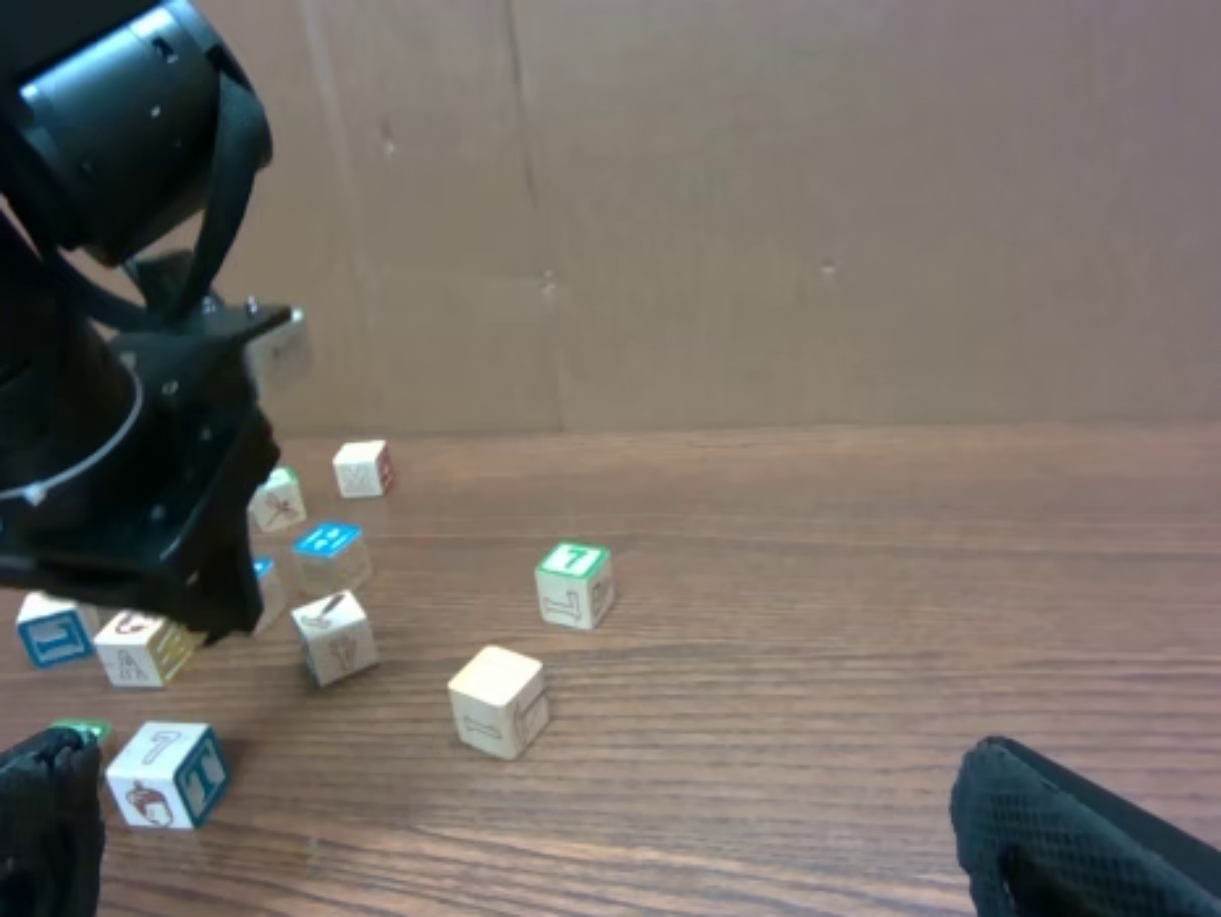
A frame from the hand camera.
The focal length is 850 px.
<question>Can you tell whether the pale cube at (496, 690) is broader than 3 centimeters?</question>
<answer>yes</answer>
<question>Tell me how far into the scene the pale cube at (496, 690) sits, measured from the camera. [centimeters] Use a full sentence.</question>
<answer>From the lens, the pale cube at (496, 690) is about 34.5 centimeters away.</answer>
